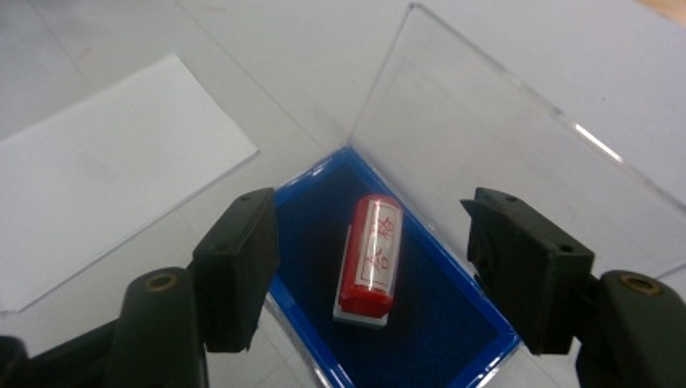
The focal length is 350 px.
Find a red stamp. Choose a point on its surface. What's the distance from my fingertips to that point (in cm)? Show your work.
Where the fingertips would meet: pixel (370, 214), depth ≈ 11.2 cm
Red stamp: pixel (371, 257), depth ≈ 12.1 cm
Ahead = object depth - fingertip depth = 12.1 - 11.2 = 0.9 cm
Right of the fingertips ≈ 0.1 cm
Down from the fingertips ≈ 1.6 cm
Total distance = sqrt(ahead^2 + right^2 + down^2) = sqrt(0.9^2 + 0.1^2 + 1.6^2) = 1.8 cm
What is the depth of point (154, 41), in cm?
26.6
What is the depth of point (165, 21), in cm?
27.7
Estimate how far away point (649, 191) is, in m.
0.213
